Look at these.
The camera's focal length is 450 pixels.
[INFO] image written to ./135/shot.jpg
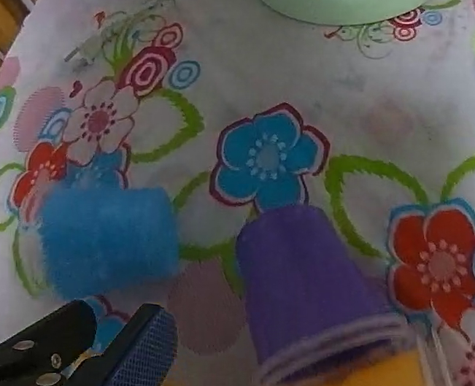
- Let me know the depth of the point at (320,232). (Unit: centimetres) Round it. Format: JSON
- {"estimate_cm": 21}
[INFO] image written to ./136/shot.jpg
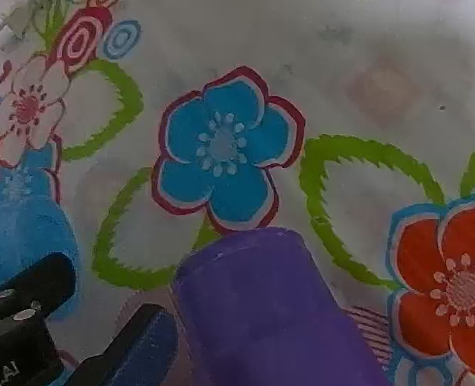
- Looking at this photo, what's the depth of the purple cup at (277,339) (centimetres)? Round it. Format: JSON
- {"estimate_cm": 13}
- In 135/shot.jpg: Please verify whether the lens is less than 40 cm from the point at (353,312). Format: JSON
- {"estimate": true}
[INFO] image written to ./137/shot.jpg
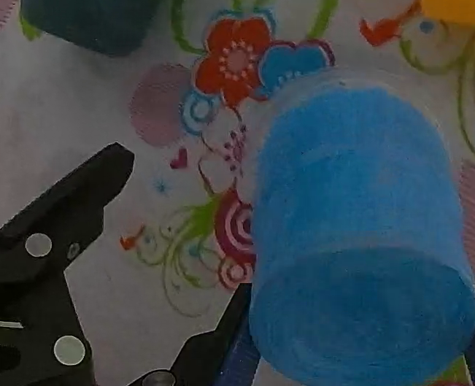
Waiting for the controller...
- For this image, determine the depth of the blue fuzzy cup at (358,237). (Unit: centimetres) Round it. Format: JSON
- {"estimate_cm": 8}
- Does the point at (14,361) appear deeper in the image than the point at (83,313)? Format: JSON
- {"estimate": false}
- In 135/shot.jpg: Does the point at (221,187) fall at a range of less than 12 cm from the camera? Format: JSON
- {"estimate": false}
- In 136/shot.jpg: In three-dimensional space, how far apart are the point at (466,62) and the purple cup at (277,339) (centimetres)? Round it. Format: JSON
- {"estimate_cm": 16}
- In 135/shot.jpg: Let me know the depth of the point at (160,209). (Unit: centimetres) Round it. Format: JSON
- {"estimate_cm": 25}
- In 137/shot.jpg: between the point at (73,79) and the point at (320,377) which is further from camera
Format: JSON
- {"estimate": "point at (73,79)"}
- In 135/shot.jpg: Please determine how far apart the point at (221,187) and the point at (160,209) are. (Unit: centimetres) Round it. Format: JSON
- {"estimate_cm": 5}
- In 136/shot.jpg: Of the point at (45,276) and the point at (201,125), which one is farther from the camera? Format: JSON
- {"estimate": "point at (201,125)"}
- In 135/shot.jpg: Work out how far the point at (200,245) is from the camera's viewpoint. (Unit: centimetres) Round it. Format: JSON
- {"estimate_cm": 28}
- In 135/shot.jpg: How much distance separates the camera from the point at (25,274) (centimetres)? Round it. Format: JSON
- {"estimate_cm": 32}
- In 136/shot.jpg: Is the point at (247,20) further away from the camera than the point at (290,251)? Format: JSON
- {"estimate": true}
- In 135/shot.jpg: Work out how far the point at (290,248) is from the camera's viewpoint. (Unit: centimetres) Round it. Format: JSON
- {"estimate_cm": 21}
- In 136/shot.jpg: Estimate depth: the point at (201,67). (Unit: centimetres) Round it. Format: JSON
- {"estimate_cm": 23}
